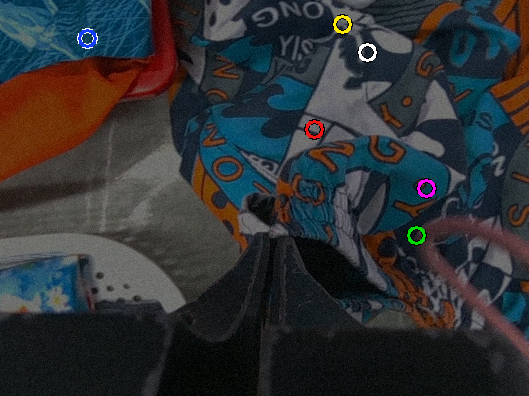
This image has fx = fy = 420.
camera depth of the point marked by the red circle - 24 centimeters.
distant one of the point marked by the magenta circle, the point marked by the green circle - The point marked by the green circle.
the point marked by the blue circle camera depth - 22 centimeters.
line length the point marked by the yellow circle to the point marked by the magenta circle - 12 centimeters.
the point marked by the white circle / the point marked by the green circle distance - 11 centimeters.
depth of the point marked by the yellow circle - 25 centimeters.
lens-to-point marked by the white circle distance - 24 centimeters.
